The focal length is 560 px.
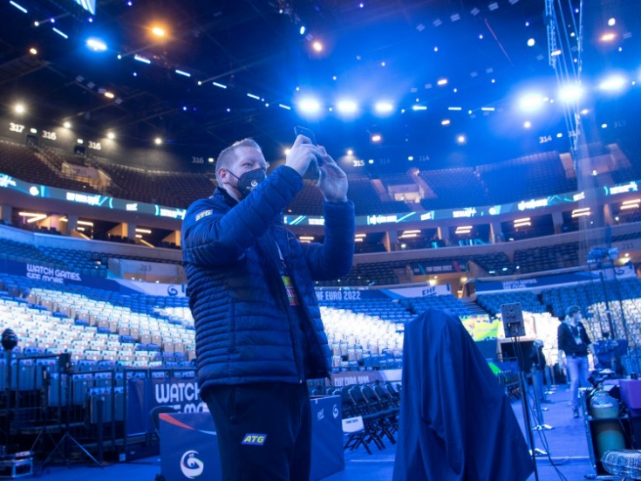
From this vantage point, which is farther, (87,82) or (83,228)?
(83,228)

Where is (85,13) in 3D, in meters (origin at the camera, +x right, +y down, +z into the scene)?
(-6.16, -5.96, 14.53)

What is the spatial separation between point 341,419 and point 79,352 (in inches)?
287

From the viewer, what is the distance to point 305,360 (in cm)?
164

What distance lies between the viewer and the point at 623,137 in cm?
2033

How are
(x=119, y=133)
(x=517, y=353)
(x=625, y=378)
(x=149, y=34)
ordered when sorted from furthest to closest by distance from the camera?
(x=119, y=133), (x=149, y=34), (x=625, y=378), (x=517, y=353)

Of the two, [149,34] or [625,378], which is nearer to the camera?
[625,378]

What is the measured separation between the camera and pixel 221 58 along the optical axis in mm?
22436

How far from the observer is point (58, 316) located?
14.4 m

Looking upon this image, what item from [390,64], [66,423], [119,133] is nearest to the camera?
[66,423]

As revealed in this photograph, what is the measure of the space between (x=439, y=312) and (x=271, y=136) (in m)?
29.1

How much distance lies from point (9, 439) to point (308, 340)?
21.2ft

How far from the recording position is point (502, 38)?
2333 centimetres

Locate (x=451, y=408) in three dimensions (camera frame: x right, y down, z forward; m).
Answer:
(0.47, 0.60, 2.04)

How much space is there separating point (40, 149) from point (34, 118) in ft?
5.13

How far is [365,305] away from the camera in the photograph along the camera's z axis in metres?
25.9

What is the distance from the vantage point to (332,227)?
187 cm

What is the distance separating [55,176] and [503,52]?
68.3 feet

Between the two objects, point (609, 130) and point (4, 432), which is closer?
point (4, 432)

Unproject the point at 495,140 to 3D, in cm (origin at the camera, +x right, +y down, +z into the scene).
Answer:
(1080, -620, 3547)

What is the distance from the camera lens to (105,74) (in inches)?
895

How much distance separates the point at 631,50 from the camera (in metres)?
11.2

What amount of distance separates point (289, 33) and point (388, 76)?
6.52 meters
